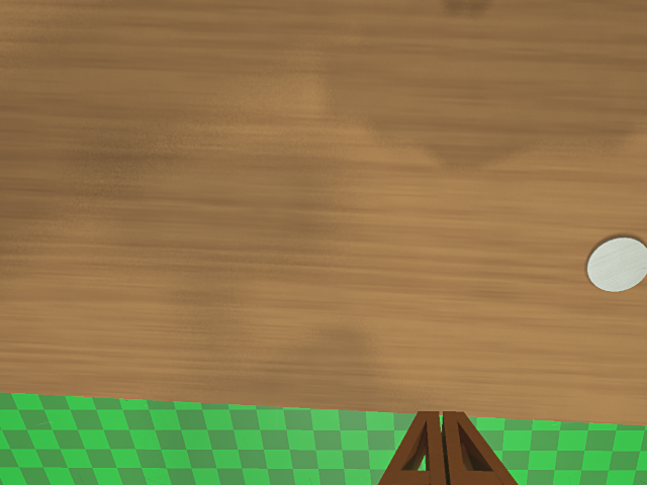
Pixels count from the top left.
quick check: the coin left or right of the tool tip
Right.

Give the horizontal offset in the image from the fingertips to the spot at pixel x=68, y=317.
14.4 centimeters left.

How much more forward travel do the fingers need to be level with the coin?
Approx. 9.3 centimeters.

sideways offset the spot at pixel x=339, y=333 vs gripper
3.2 centimeters left.

